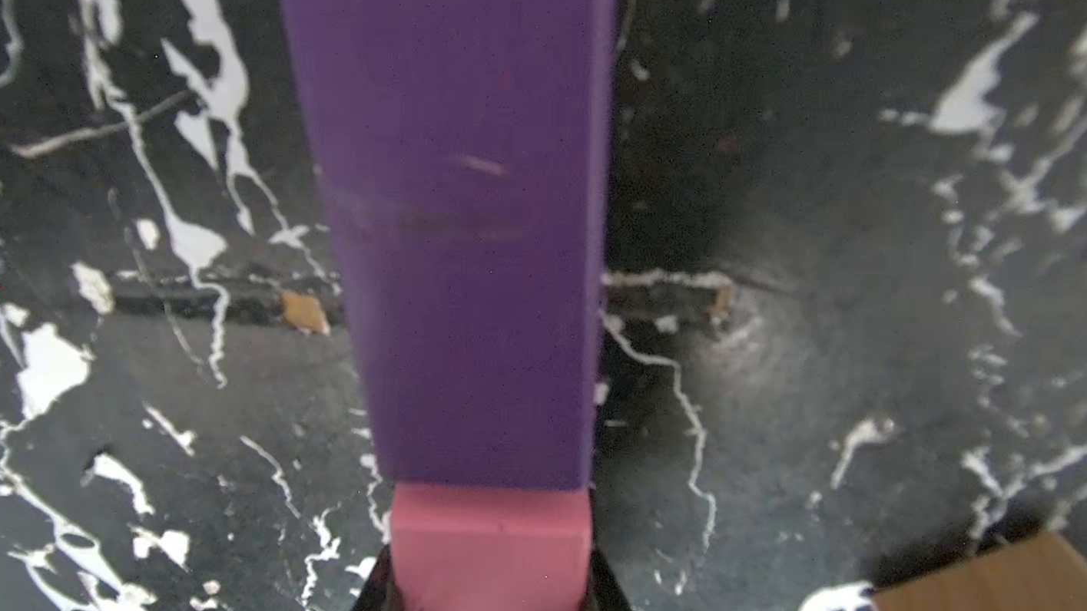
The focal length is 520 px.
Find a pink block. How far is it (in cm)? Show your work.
Location: (488, 550)
Edges: (404, 605), (578, 605)
Apparent size = 578 − 404 = 174 px
Actual size ≈ 2.6 cm
Depth = focal length × actual size ÷ apparent size = 520 × 2.6 ÷ 174 = 7.8 cm
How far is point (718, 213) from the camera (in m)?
0.063
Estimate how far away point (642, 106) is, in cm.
5.8
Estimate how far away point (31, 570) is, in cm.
11.3
